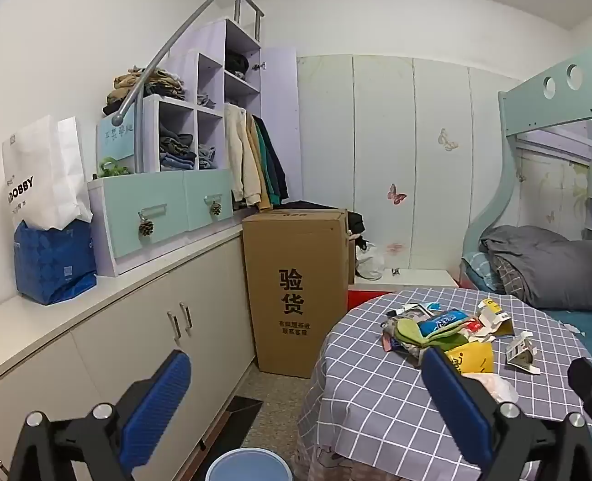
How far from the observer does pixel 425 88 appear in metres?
1.515

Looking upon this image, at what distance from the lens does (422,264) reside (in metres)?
1.776

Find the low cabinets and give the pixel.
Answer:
[129,332]

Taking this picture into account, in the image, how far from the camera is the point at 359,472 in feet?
0.938

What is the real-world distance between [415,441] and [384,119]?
1.776 meters

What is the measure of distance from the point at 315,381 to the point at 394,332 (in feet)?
0.666

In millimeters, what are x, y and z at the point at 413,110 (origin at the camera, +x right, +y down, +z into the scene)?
(741, -862, 1574)

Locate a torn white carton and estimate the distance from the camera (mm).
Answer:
(522,355), 325 mm

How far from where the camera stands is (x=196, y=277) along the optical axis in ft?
3.124

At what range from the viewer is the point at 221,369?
108.5 centimetres

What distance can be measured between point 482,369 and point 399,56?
190.6 cm

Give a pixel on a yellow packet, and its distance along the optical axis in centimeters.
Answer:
(474, 359), 32.1 centimeters

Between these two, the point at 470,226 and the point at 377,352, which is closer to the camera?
the point at 377,352

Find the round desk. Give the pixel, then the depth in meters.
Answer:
(371, 414), 0.304 meters

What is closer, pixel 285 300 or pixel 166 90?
pixel 166 90

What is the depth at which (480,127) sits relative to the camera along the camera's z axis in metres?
1.468

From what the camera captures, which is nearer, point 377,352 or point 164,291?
point 377,352

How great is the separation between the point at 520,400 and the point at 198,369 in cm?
99.2

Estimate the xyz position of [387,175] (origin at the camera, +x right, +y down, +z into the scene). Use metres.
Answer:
(0.582, -0.429, 1.715)

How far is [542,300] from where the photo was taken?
0.946 m

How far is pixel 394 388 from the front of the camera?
1.150 ft
